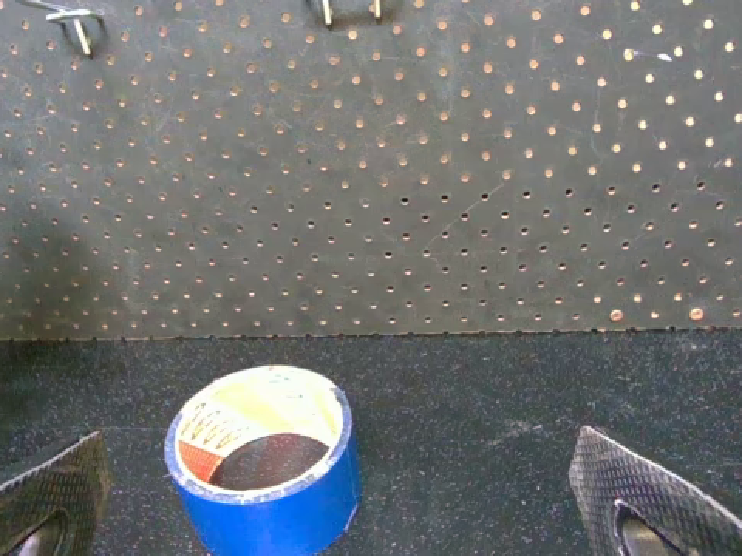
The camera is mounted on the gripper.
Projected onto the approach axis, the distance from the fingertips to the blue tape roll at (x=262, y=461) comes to 13 centimetres.
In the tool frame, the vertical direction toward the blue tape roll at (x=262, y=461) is down.
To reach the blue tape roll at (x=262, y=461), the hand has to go left.
